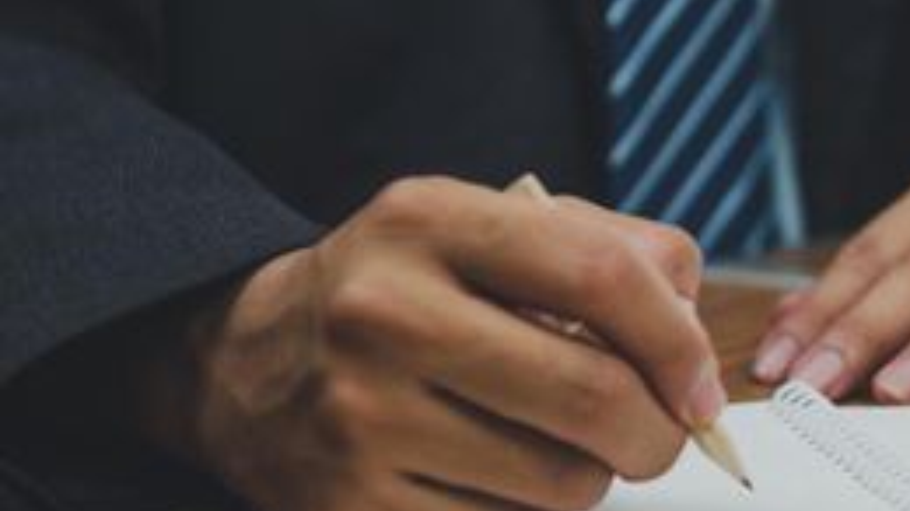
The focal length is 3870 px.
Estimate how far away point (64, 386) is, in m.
0.948
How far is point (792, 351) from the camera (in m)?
1.034
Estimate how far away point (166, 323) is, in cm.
93.1
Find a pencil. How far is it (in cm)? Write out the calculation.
Location: (579, 330)
Opposite edges: (509, 187), (747, 488)
Size in the image = √((747 - 509)² + (488 - 187)²) = 384 px
Real size ≈ 8.5 cm
Depth = focal length · real size / size in the image = 3870 · 8.5 / 384 = 85.7 cm
